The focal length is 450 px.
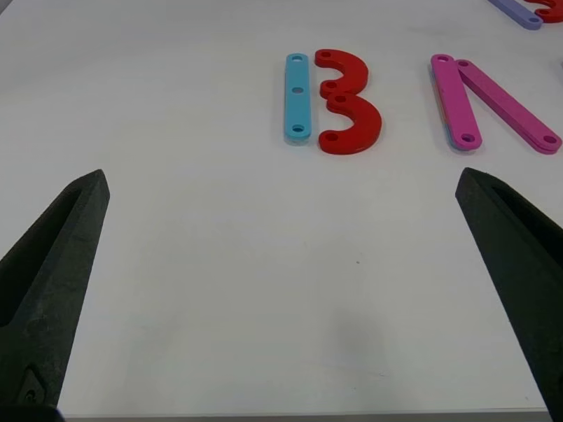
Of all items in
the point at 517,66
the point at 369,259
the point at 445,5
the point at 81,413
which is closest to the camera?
the point at 81,413

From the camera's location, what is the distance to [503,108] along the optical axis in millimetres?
361

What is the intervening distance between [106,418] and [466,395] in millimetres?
171

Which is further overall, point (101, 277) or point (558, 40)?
point (558, 40)

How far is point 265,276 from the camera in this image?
26.4 centimetres

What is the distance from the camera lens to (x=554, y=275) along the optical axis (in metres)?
0.086

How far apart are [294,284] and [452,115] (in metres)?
0.188

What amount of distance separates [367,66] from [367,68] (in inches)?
0.64

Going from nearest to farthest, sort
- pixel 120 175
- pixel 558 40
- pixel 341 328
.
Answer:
pixel 341 328, pixel 120 175, pixel 558 40

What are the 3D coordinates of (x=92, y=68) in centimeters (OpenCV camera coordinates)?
(-18.0, -13.5, 41.2)

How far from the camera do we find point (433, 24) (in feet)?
1.511

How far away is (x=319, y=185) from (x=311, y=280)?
7.7 centimetres

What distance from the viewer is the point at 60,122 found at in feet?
1.177

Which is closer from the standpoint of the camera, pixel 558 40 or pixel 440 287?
pixel 440 287

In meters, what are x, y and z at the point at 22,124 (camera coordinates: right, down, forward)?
(-0.215, -0.072, 0.358)

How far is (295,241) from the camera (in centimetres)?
28.1

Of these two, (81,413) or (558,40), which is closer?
(81,413)

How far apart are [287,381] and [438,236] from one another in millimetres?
131

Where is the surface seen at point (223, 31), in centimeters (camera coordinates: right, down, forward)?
(-5.9, -18.3, 45.3)

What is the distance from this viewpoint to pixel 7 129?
1.160 feet

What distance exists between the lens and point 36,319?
0.076 metres

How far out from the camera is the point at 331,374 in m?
0.226

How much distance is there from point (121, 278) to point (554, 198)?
28.2 cm
